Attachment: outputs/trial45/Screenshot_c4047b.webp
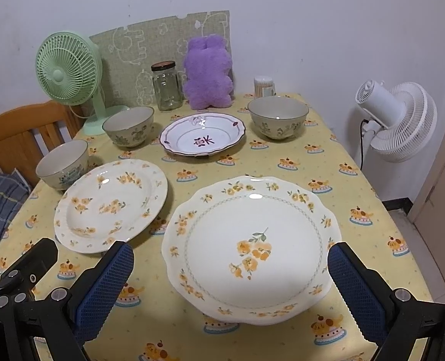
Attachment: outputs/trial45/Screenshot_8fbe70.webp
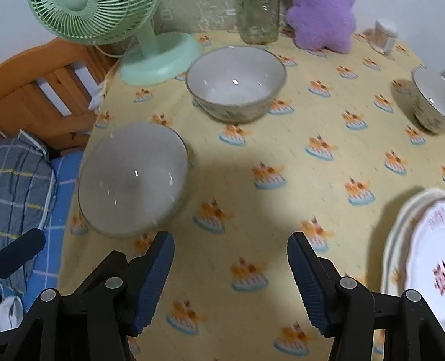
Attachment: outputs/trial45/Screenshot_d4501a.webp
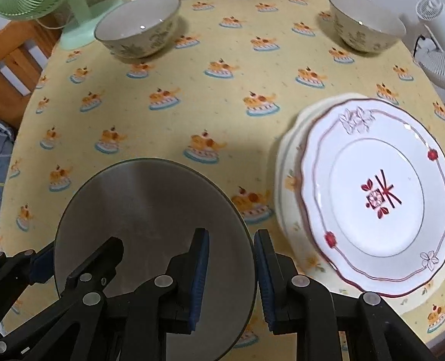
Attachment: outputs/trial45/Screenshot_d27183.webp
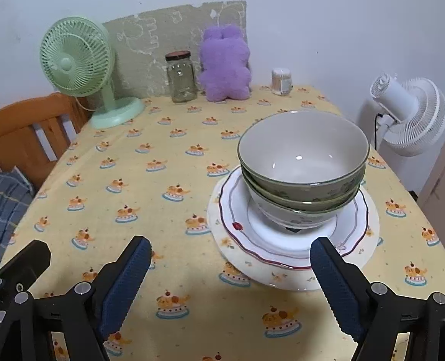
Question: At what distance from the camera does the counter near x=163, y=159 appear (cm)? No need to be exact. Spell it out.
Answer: forty-three centimetres

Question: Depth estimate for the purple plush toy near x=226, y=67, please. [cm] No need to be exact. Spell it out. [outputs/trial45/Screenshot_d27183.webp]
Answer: fifty-six centimetres

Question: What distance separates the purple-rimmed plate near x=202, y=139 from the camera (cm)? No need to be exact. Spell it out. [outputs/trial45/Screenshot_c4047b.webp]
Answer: fifty-one centimetres

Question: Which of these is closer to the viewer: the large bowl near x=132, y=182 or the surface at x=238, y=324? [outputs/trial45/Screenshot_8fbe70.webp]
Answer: the surface at x=238, y=324

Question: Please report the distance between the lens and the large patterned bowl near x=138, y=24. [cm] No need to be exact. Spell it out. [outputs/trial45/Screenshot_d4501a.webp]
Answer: twenty-nine centimetres

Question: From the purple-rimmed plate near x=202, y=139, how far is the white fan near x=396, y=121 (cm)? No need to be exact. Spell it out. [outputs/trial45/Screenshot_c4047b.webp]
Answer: fifty-nine centimetres

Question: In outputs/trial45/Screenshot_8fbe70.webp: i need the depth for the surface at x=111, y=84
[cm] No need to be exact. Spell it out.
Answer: forty-one centimetres

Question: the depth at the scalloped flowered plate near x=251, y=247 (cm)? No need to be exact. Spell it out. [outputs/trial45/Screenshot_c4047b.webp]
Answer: twenty-nine centimetres

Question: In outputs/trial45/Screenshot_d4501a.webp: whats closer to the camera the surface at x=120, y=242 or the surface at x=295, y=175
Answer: the surface at x=120, y=242

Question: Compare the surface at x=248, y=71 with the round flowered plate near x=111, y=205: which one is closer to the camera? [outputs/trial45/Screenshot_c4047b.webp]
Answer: the round flowered plate near x=111, y=205

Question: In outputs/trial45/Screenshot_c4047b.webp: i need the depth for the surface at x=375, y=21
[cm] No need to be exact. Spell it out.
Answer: fifty-four centimetres

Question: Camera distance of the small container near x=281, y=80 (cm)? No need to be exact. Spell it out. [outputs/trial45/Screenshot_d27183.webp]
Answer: sixty centimetres

